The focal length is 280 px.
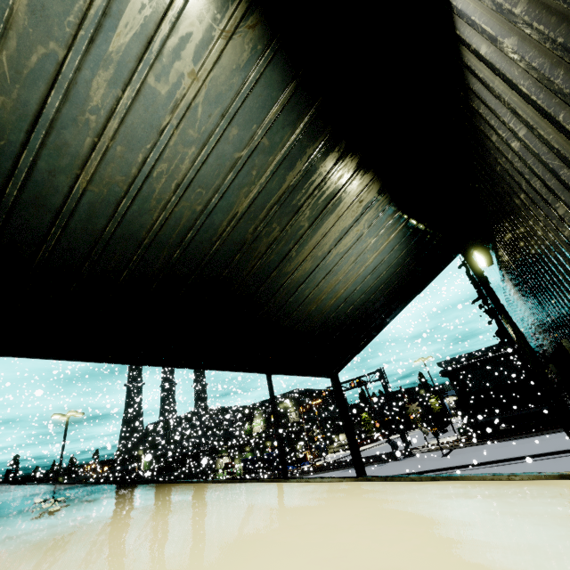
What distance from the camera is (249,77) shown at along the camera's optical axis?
3379 millimetres

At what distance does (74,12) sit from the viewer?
245 centimetres

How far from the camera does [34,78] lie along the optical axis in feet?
8.43

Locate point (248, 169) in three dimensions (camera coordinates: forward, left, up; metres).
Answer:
(4.09, 0.52, 1.65)

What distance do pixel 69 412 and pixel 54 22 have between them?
32.2 m

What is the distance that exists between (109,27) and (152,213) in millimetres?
1857

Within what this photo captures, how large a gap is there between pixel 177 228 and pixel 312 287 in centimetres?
342

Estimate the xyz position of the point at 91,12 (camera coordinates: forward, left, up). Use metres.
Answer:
(2.49, 1.69, 2.38)

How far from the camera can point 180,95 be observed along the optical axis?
3164 mm

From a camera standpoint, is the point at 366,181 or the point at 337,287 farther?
the point at 337,287

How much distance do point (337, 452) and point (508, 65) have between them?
76.8m

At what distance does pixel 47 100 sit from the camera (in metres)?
2.69

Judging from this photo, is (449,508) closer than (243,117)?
Yes

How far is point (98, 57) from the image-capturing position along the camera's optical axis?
105 inches

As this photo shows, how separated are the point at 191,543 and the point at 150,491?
1960mm

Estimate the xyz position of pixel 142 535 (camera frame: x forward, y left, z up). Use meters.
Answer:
(1.40, 0.70, -1.23)

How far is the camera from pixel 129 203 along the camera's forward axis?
3.60m

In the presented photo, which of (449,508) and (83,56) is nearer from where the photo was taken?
(449,508)

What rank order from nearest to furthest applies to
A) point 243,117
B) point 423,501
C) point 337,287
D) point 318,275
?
point 423,501 → point 243,117 → point 318,275 → point 337,287

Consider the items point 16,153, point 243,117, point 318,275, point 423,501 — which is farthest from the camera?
point 318,275

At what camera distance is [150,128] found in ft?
10.6

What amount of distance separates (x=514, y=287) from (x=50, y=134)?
626cm

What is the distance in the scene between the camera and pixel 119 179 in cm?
339
